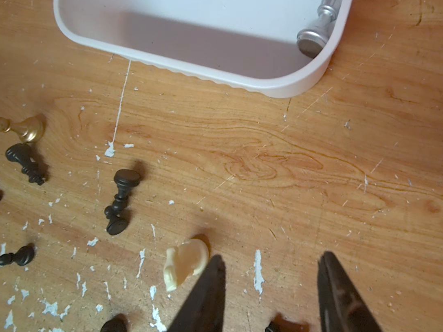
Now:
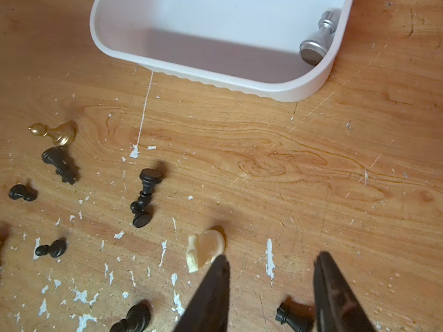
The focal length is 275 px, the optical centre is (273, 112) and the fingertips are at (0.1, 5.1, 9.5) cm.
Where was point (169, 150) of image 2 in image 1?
[148, 149]
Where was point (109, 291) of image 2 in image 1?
[81, 303]
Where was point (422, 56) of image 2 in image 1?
[431, 49]
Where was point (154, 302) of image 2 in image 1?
[130, 317]
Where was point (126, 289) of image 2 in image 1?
[100, 302]
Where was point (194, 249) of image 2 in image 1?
[173, 264]
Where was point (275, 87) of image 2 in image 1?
[267, 83]
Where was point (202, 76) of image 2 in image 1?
[184, 68]
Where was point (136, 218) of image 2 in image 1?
[111, 224]
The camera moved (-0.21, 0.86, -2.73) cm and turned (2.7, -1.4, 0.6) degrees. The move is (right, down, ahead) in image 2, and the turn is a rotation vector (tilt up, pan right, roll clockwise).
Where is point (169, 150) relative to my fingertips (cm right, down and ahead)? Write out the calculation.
Match in image 1: (148, 149)
Lens distortion: small
With the camera's turn undone = (148, 149) rotated by (-2.7, 1.4, -0.6) degrees = (156, 163)
Parallax in x = 156 − 169 = -13 px
Pixels from centre = 156 − 273 = -117 px
Depth = (focal length × move right − pixels from centre × move ahead) ÷ parallax = (275 × (-0.21) − (-117) × (-2.73)) ÷ (-13) = (-57.75 − 319.41) ÷ (-13) = -377.16 ÷ (-13) = 29.0 cm
Right of the camera ≈ -10.9 cm
Down from the camera ≈ 3.8 cm
From the fingertips = (right, down, depth) − fingertips = (-10.9, 3.8, 29.0) − (0.1, 5.1, 9.5) = (-11.0, -1.3, 19.5) cm
Between the fingers? no
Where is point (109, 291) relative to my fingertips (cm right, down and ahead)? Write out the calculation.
Match in image 1: (81, 303)
Lens distortion: small
With the camera's turn undone = (81, 303) rotated by (-2.7, 1.4, -0.6) degrees = (87, 321)
Parallax in y = 321 − 291 = 30 px
Pixels from centre = 321 − 112 = 209 px
Depth = (focal length × move down − pixels from centre × move ahead) ÷ parallax = (275 × 0.86 − 209 × (-2.73)) ÷ 30 = (236.5 − (-570.57)) ÷ 30 = 807.07 ÷ 30 = 26.9 cm
Right of the camera ≈ -16.1 cm
Down from the camera ≈ 16.4 cm
From the fingertips = (right, down, depth) − fingertips = (-16.1, 16.4, 26.9) − (0.1, 5.1, 9.5) = (-16.2, 11.3, 17.4) cm
Between the fingers? no
